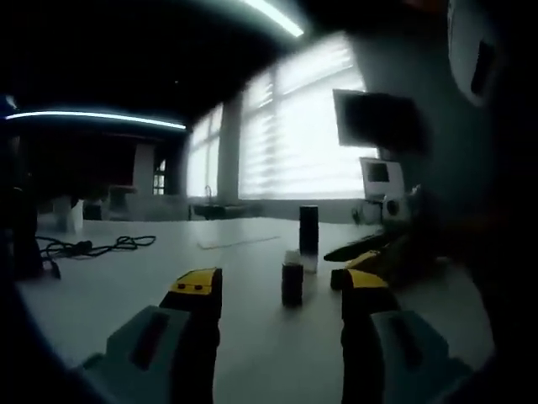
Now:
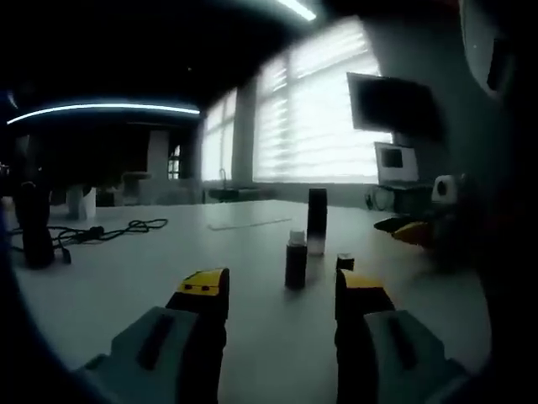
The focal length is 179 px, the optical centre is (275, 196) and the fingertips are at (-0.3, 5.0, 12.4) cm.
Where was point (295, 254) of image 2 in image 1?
[290, 272]
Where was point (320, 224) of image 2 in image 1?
[312, 241]
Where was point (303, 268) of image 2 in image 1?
[300, 287]
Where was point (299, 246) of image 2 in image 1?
[295, 265]
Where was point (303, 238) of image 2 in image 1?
[298, 257]
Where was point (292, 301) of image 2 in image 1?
[289, 319]
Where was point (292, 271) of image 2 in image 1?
[288, 290]
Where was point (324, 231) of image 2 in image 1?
[316, 248]
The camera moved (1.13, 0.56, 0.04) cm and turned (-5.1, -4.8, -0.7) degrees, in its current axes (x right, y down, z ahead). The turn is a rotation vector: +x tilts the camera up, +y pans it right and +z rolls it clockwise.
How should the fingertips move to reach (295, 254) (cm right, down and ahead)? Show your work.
Match in image 1: (290, 272)
Lens distortion: small
With the camera's turn undone = (290, 272) rotated by (5.1, 4.8, 0.7) degrees = (304, 255)
Disparity in x = 304 - 295 = 9 px, too small to triangulate
Depth ≈ 20.7 cm
Right of the camera ≈ 2.5 cm
Down from the camera ≈ 7.0 cm
From the fingertips = (right, down, depth) - fingertips = (2.5, 7.0, 20.7) - (-0.3, 5.0, 12.4) = (2.8, 2.0, 8.3) cm
Between the fingers? no
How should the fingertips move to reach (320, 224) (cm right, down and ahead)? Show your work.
Match in image 1: (312, 241)
Lens distortion: small
With the camera's turn undone = (312, 241) rotated by (5.1, 4.8, 0.7) degrees = (327, 226)
Disparity in x = 327 - 320 = 7 px, too small to triangulate
Depth ≈ 30.8 cm
Right of the camera ≈ 8.1 cm
Down from the camera ≈ 5.0 cm
From the fingertips = (right, down, depth) - fingertips = (8.1, 5.0, 30.8) - (-0.3, 5.0, 12.4) = (8.4, 0.0, 18.4) cm
Between the fingers? no
